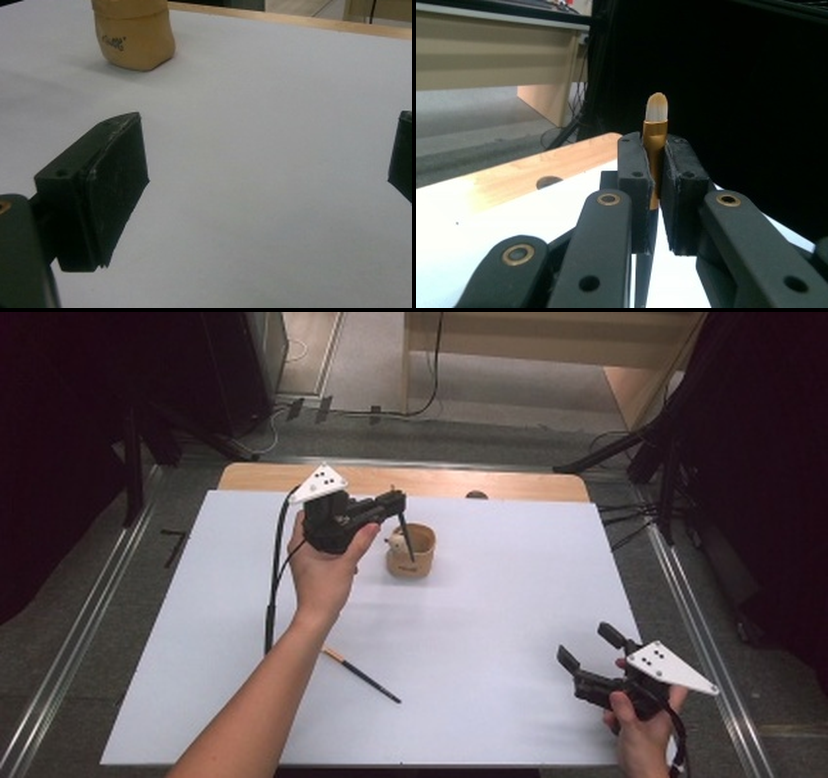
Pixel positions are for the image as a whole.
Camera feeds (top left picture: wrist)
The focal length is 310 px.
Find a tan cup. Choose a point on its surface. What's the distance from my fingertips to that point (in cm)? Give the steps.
Where the fingertips would meet: at (271, 155), depth ~ 11.2 cm
Tan cup: at (131, 27), depth ~ 30.8 cm
Forward = object depth - fingertip depth = 30.8 - 11.2 = 19.6 cm
Right of the fingertips ~ -12.4 cm
Down from the fingertips ~ -11.6 cm
Distance = sqrt(forward**2 + right**2 + down**2) = sqrt(19.6**2 + (-12.4)**2 + (-11.6)**2) = 25.9 cm
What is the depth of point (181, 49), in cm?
38.4
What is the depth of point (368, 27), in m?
0.470
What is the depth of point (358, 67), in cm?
32.5
